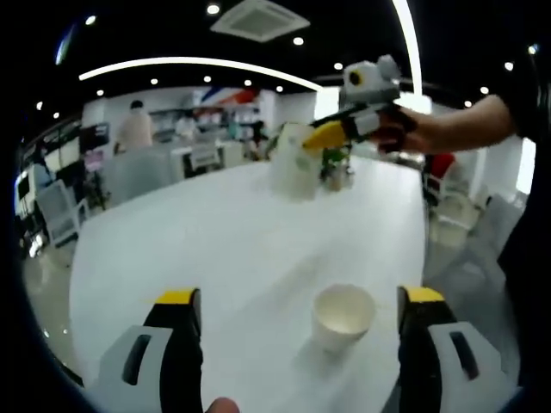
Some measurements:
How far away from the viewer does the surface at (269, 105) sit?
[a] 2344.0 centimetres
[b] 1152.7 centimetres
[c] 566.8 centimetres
c
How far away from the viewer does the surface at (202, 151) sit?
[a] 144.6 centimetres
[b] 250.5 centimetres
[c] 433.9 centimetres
b
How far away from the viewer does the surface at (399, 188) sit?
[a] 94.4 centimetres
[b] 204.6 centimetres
a
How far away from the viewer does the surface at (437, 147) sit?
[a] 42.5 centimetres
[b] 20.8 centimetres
b
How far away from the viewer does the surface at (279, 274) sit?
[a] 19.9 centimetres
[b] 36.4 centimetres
b
